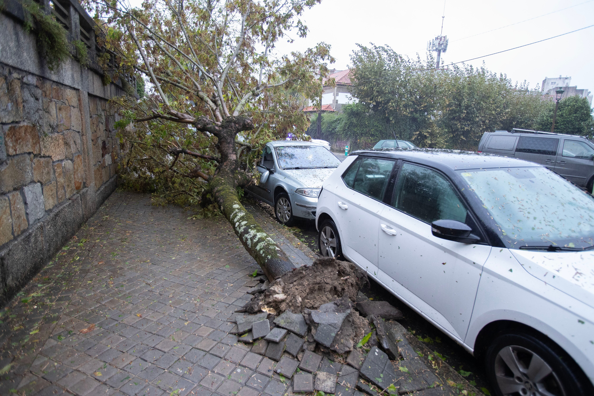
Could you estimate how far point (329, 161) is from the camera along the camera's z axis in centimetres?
796

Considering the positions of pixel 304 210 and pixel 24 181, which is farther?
pixel 304 210

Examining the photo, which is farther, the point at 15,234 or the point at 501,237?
the point at 15,234

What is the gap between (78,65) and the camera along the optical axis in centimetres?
606

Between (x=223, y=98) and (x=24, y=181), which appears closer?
(x=24, y=181)

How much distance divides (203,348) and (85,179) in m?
4.83

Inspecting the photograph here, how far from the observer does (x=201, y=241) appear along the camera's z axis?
5609mm

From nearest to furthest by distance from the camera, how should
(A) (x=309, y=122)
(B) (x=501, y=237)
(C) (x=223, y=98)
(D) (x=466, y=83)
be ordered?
(B) (x=501, y=237), (C) (x=223, y=98), (A) (x=309, y=122), (D) (x=466, y=83)

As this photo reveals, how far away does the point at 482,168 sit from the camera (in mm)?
3188

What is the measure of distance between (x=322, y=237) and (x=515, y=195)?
2603 mm

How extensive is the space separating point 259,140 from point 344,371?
6.99m

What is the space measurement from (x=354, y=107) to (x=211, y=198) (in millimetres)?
25463

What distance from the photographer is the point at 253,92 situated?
9.10m

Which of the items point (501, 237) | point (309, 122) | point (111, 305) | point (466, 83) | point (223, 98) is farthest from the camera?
point (466, 83)

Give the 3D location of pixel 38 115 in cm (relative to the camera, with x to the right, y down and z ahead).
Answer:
(-323, -103, 425)

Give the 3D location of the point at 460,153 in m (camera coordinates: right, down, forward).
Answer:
(1.82, -0.50, 3.79)

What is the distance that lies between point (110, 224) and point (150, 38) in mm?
4867

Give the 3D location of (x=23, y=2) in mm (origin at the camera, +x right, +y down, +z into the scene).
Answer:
(-2996, -2145, 3725)

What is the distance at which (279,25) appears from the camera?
9.27 metres

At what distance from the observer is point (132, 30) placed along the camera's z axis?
824 cm

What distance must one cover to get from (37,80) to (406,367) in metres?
5.24

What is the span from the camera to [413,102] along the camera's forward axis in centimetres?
2670

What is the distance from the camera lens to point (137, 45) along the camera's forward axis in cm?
818
